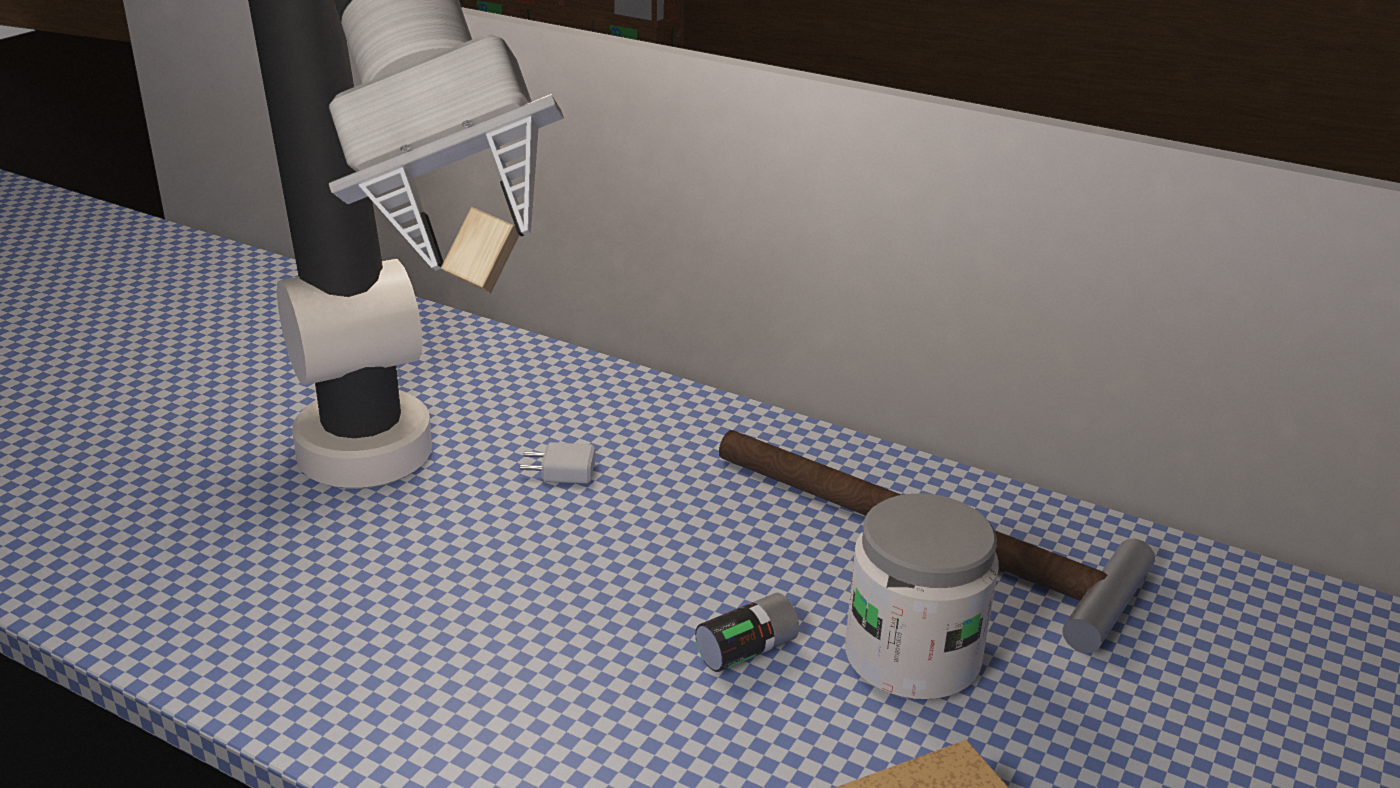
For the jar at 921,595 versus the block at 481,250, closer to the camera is the block.
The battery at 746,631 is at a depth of 85.6 cm.
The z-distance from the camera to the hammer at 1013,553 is 94.6 cm.
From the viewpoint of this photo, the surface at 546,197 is 148.4 cm away.
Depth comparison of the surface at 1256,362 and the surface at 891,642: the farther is the surface at 1256,362.
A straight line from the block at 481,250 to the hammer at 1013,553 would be 47.1 cm long.
